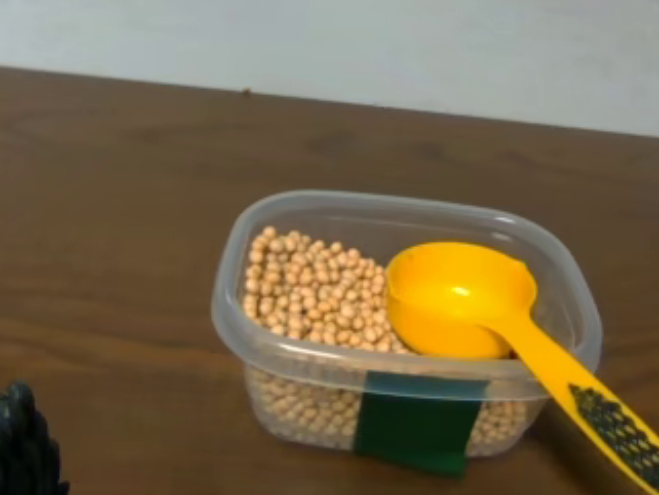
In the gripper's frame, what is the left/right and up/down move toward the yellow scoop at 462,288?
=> Move the gripper 4.1 cm right and 8.3 cm down.
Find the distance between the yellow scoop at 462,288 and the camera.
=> About 29.5 cm from the camera.
